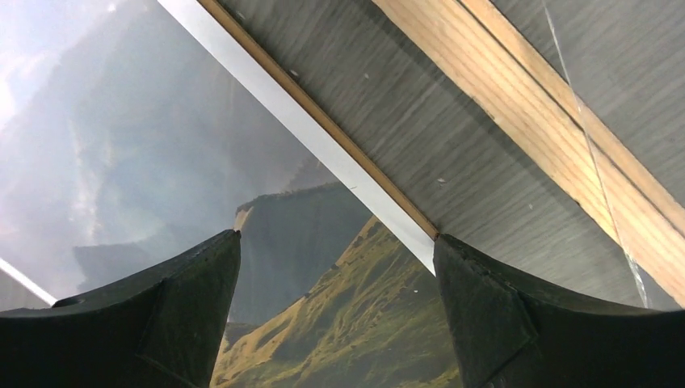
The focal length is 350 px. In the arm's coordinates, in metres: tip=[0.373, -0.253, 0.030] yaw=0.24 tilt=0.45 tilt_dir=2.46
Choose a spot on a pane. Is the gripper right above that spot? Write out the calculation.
Pane: at (619, 36)
Going straight down, the gripper lands at: (343, 224)
Offset right in the picture ≈ 0.081 m
Offset up in the picture ≈ 0.080 m
Picture right, in the arm's axes = (cos(yaw), sin(yaw)) = (cos(0.24), sin(0.24)) = (0.971, 0.238)
Picture up, in the arm's axes = (-sin(yaw), cos(yaw)) = (-0.238, 0.971)
Move = offset right × picture right + offset up × picture up = 0.081 × (0.971, 0.238) + 0.080 × (-0.238, 0.971) = (0.060, 0.097) m
Target = tip + move = (0.373, -0.253) + (0.060, 0.097) = (0.433, -0.156) m
Length of the move = √(0.060² + 0.097²) = 0.114 m
Lined up (within 0.02 m)? 0.114 ≥ 0.02, so no
